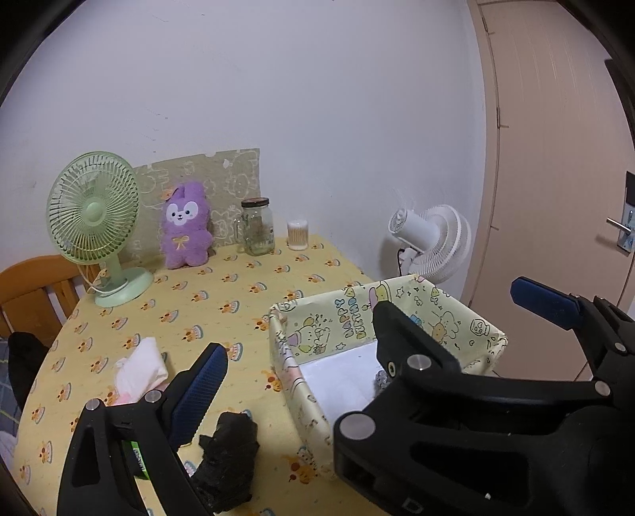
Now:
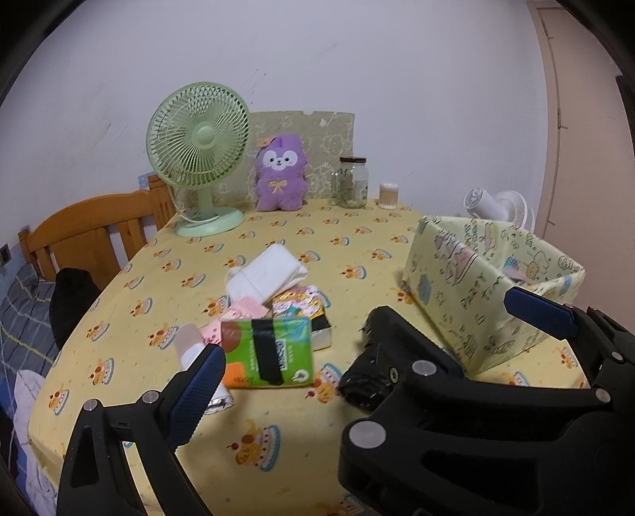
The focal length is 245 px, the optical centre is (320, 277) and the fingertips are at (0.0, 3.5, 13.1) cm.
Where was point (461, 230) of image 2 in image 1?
[330, 308]
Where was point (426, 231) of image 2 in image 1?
[271, 327]
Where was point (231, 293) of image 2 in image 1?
[118, 387]
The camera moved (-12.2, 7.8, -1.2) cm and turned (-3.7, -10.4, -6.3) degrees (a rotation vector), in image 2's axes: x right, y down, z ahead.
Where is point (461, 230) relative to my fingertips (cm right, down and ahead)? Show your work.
Match in image 1: (330, 308)
Lens distortion: too large to triangulate
Estimated depth ≈ 26.6 cm
Right of the camera ≈ 17.7 cm
Down from the camera ≈ -5.9 cm
Offset = (right, down, depth) − fingertips = (17.7, -5.9, 26.6) − (0.0, 3.5, 13.1) = (17.7, -9.4, 13.5) cm
Between the fingers? no
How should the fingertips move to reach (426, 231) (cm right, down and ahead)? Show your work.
Match in image 1: (271, 327)
Lens distortion: too large to triangulate
Estimated depth ≈ 24.0 cm
Right of the camera ≈ 11.4 cm
Down from the camera ≈ -5.0 cm
Offset = (right, down, depth) − fingertips = (11.4, -5.0, 24.0) − (0.0, 3.5, 13.1) = (11.4, -8.5, 10.9) cm
Between the fingers? no
